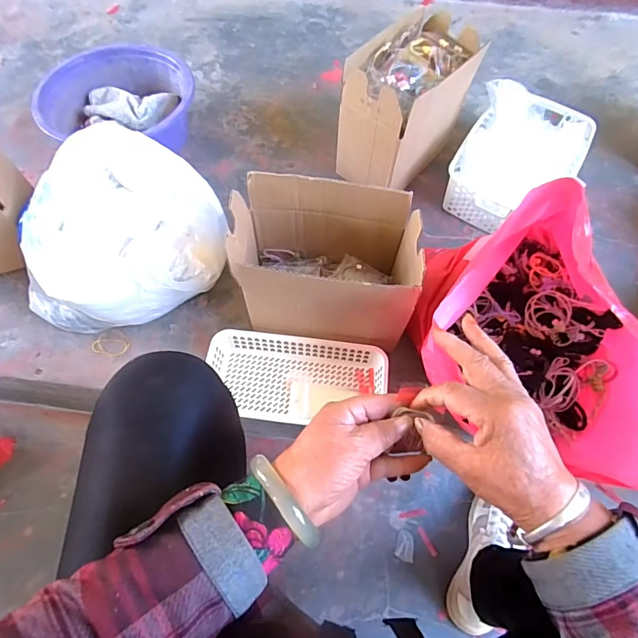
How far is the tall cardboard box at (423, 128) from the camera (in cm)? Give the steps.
Edge pixels: (439, 11), (363, 185)
True size ≈ 34.9 cm
Size in the image = √((439 - 363)² + (185 - 11)²) = 190 px
Focal length ≈ 430 px
Distance from the camera = focal length × true size / size in the image = 430 × 34.9 / 190 = 79.0 cm
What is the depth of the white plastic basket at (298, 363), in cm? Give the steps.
Edge pixels: (206, 361), (388, 383)
True size ≈ 27.8 cm
Size in the image = √((388 - 206)² + (383 - 361)²) = 183 px
Distance from the camera = focal length × true size / size in the image = 430 × 27.8 / 183 = 65.3 cm
